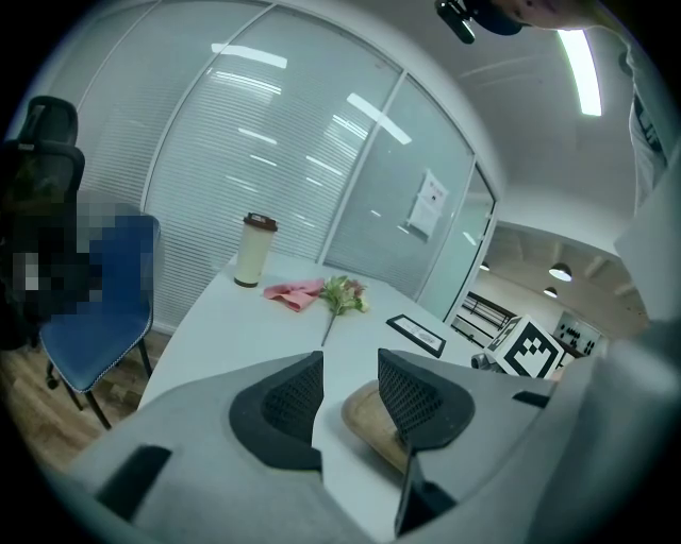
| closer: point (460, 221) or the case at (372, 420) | The case at (372, 420) |
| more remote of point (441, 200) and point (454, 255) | Point (454, 255) |
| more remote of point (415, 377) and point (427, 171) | Point (427, 171) |
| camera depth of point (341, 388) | 217 mm |
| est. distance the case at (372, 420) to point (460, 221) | 1911 mm |
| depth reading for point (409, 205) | 1094 mm |
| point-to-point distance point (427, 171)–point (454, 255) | 1006 mm |
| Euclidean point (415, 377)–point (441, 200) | 1526 mm |
